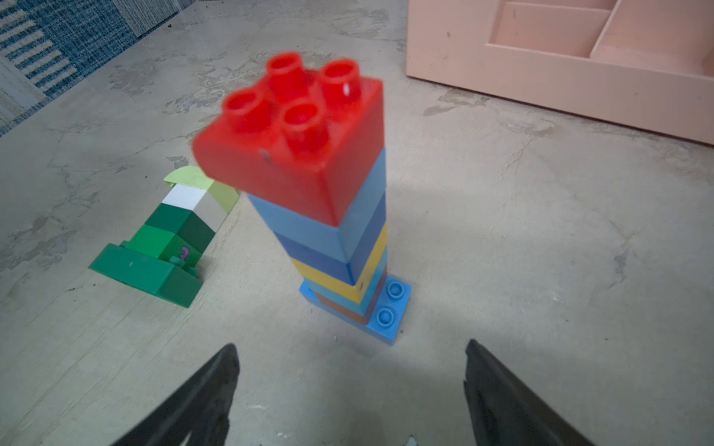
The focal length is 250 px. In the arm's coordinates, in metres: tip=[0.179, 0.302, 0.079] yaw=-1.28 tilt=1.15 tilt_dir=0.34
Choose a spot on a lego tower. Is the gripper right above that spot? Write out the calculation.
Lego tower: pixel (328, 184)
Spot straight below the gripper: (366, 388)
Gap right in the image ≈ 0.002 m
Gap up in the image ≈ 0.018 m
Image right, in the arm's axes = (cos(yaw), sin(yaw)) = (cos(-1.28), sin(-1.28)) = (0.287, -0.958)
Image up, in the arm's axes = (-sin(yaw), cos(yaw)) = (0.958, 0.287)
Move = gap right × image right + gap up × image up = 0.002 × (0.287, -0.958) + 0.018 × (0.958, 0.287) = (0.018, 0.003) m
New position = tip + move = (0.179, 0.302) + (0.018, 0.003) = (0.197, 0.305) m
Distance to move = √(0.018² + 0.003²) = 0.018 m
Lined up (within 0.02 m)? 0.018 < 0.02, so yes
